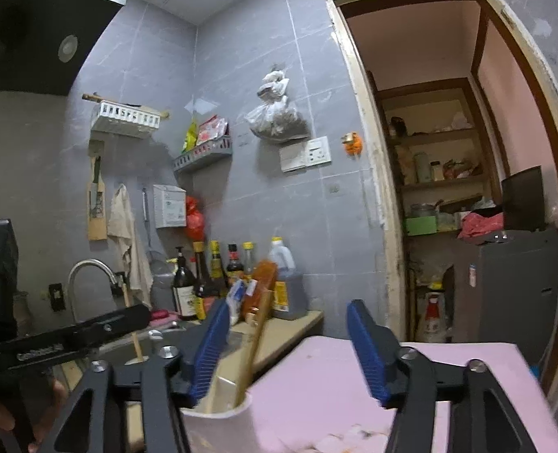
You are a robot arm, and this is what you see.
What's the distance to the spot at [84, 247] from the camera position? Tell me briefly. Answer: In camera coordinates, the spot at [84, 247] has a depth of 24.2 in.
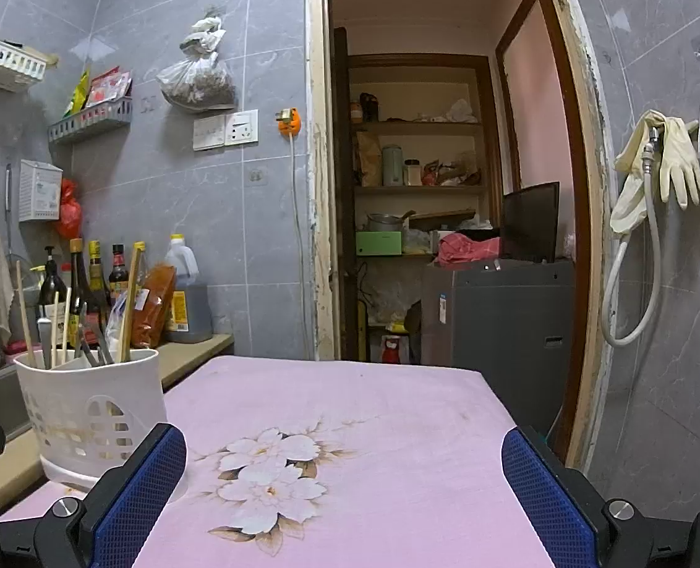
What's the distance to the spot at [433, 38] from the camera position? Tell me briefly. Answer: In camera coordinates, the spot at [433, 38] has a depth of 75.5 in.
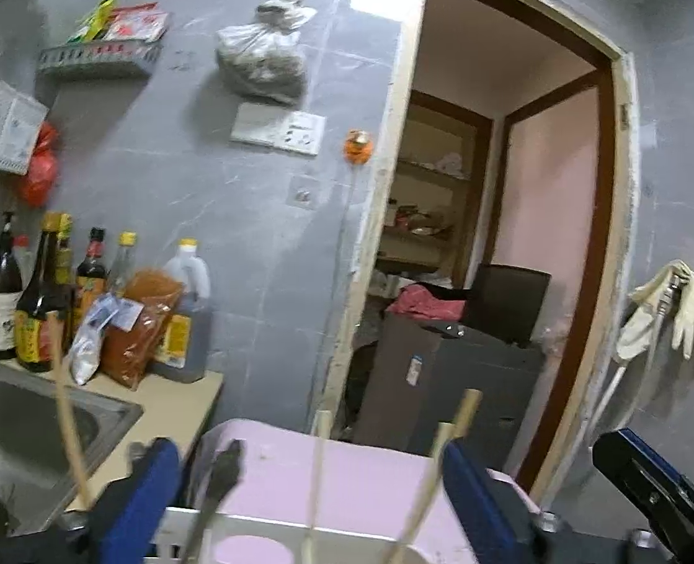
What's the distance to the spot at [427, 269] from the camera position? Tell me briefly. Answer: In camera coordinates, the spot at [427, 269] has a depth of 83.5 in.
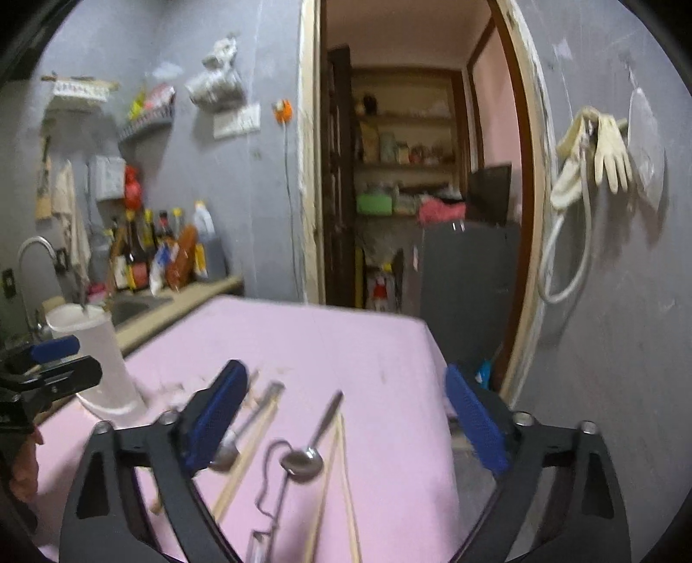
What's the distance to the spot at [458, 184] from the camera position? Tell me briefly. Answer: In camera coordinates, the spot at [458, 184] has a depth of 67.8 in.
